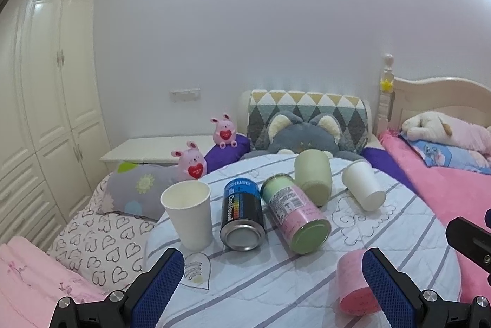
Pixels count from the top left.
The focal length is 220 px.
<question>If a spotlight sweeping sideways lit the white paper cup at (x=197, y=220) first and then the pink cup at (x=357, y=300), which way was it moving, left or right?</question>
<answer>Right.</answer>
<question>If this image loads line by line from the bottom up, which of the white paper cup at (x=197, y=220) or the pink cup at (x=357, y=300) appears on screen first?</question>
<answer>The pink cup.</answer>
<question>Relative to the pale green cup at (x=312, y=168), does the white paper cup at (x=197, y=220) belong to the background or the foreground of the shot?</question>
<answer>The foreground.</answer>
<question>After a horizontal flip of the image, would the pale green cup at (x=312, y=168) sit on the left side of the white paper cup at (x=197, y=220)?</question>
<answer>Yes.</answer>
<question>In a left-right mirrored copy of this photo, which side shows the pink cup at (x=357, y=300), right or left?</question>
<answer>Left.</answer>
